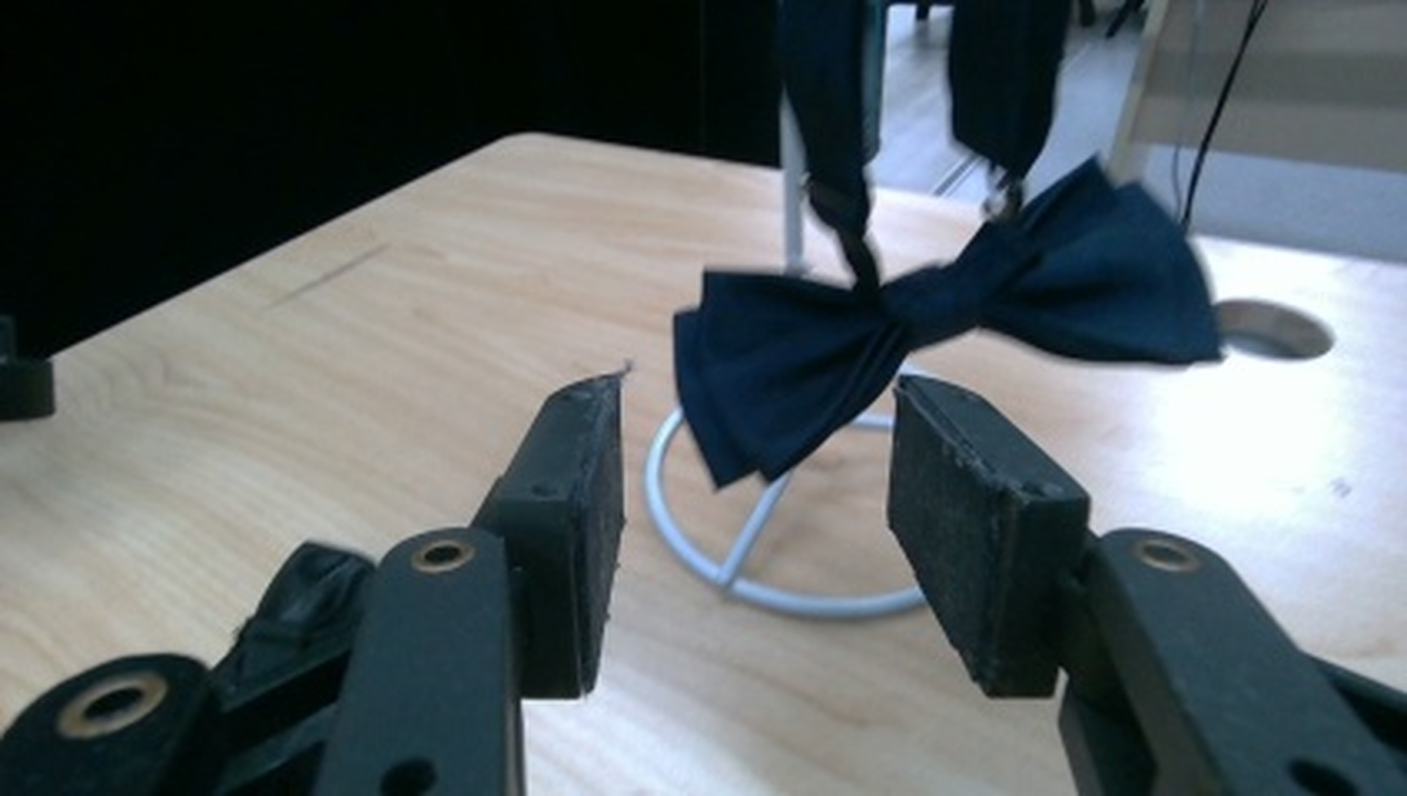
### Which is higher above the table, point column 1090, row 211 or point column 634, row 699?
point column 1090, row 211

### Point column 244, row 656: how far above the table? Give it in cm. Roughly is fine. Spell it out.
two centimetres

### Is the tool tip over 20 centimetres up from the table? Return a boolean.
false

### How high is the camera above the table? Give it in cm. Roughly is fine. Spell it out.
twenty centimetres

